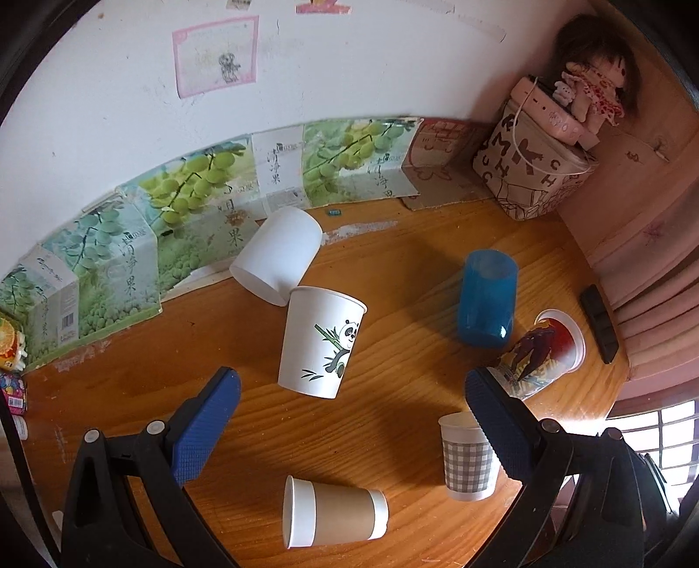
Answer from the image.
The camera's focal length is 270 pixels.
1. Which has the larger depth value, the point at (427, 333) or the point at (296, 107)?
the point at (427, 333)
2. Estimate the camera's range to the point at (399, 501). [inches]
roughly 8.2in
3. Report the depth value at the point at (358, 304). [inches]
roughly 8.8in
4. Camera-to-point at (552, 356) range? [inches]
roughly 8.6in
